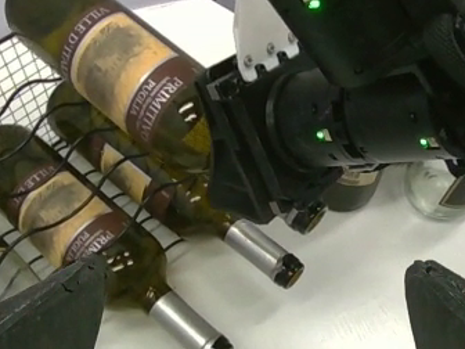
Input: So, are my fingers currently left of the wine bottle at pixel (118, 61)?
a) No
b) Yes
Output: a
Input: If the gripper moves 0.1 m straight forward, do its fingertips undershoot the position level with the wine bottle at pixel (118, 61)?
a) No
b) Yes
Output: b
